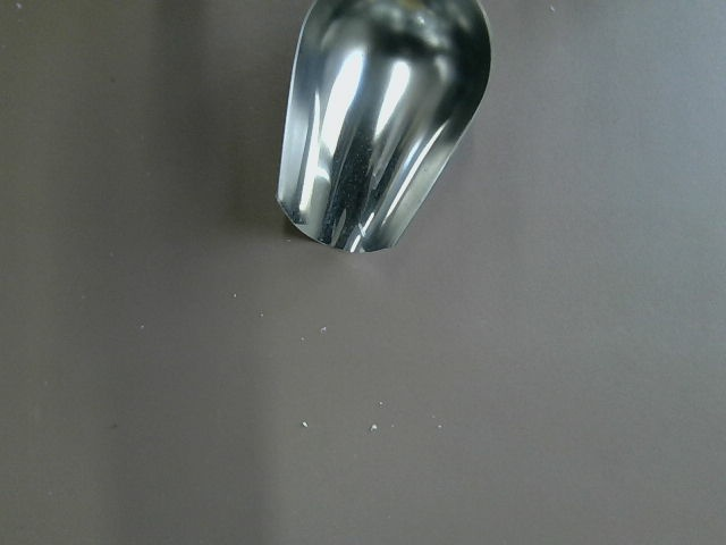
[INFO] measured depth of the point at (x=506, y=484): 303 millimeters.
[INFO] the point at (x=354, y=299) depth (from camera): 298 millimeters.
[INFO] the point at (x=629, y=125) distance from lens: 303 millimeters.
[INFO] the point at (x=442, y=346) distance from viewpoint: 300 millimeters.
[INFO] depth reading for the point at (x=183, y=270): 293 millimeters.
